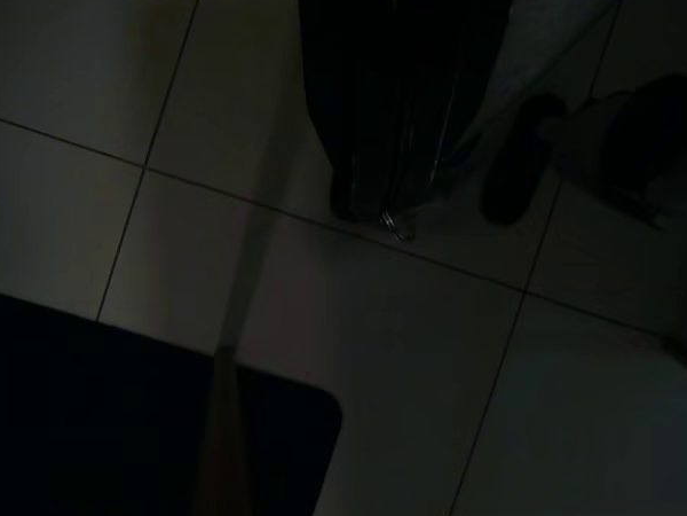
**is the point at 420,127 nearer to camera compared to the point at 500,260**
yep

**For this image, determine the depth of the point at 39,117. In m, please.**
0.662

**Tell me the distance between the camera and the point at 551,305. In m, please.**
0.698

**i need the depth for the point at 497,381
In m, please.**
0.708

